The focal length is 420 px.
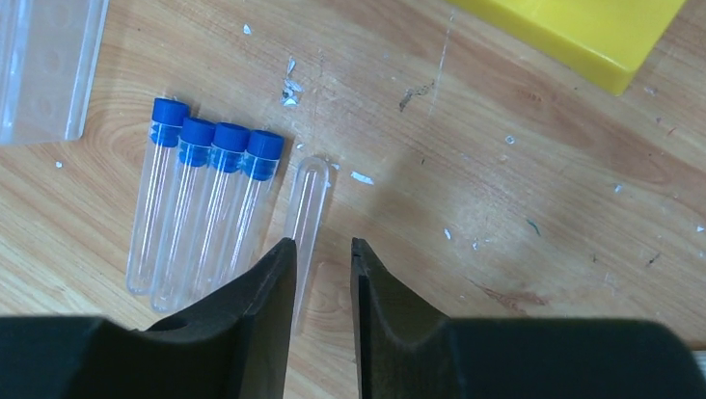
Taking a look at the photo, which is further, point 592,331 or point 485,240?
point 485,240

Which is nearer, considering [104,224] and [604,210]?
[604,210]

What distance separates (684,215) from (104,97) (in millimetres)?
221

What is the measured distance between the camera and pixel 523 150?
14.6 cm

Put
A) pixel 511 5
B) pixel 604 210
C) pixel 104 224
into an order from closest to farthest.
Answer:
pixel 511 5 < pixel 604 210 < pixel 104 224

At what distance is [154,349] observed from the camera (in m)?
0.042

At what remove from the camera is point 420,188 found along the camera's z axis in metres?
0.154

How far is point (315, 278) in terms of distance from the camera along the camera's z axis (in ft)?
0.550

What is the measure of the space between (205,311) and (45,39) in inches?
4.94

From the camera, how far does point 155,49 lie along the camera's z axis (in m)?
0.160

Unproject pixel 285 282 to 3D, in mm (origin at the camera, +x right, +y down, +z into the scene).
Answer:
(-19, 24, 120)

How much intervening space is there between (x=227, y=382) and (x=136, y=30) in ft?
0.498

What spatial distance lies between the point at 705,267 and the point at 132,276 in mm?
222

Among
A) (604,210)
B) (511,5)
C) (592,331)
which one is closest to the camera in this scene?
(592,331)

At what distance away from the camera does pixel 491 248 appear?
0.154 meters

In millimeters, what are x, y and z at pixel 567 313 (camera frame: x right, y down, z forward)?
(79, 42, 155)

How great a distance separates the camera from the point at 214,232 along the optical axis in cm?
16.8

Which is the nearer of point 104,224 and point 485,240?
point 485,240

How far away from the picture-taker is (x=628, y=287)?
14.9 cm

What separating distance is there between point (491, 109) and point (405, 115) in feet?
0.097

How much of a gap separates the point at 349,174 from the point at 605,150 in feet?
0.290

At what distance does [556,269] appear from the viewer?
0.499 ft

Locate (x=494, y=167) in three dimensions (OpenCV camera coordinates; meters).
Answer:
(0.050, -0.012, 0.149)
